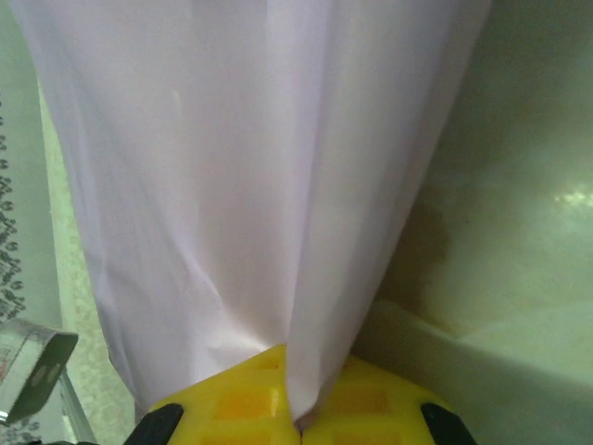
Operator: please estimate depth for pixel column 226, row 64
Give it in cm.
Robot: 12.0
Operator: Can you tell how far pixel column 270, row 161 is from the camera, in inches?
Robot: 4.3
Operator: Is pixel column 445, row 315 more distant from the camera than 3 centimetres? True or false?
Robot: True
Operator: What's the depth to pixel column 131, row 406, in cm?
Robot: 26.6
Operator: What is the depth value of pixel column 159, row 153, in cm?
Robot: 15.8
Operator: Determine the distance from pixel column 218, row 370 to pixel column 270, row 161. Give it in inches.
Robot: 3.4
